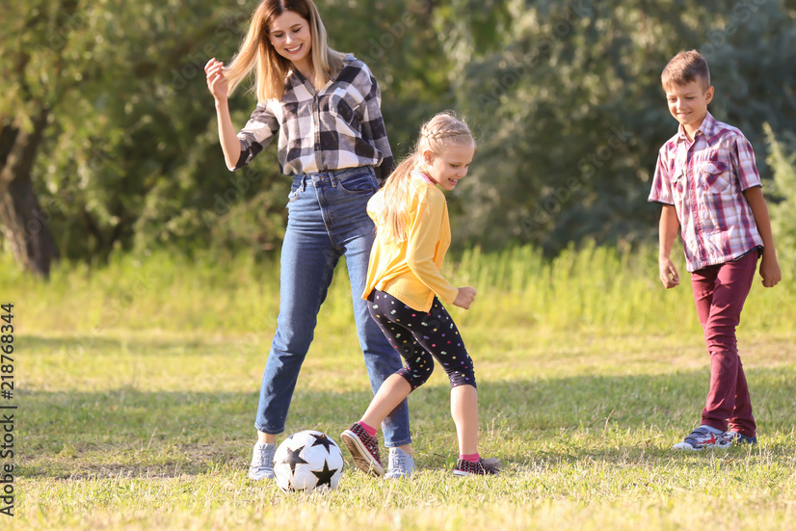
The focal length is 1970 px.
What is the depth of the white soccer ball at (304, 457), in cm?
839.1
